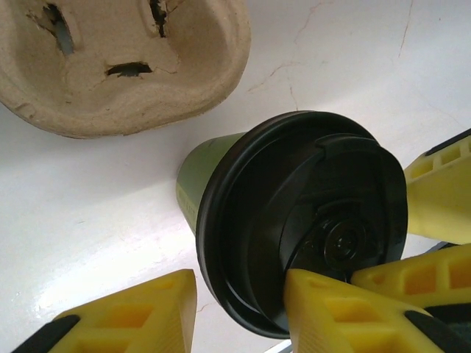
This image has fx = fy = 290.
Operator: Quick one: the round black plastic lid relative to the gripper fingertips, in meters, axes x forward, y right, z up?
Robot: -0.002, 0.021, 0.030
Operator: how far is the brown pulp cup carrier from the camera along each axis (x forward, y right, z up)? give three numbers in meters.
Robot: 0.143, -0.072, 0.054
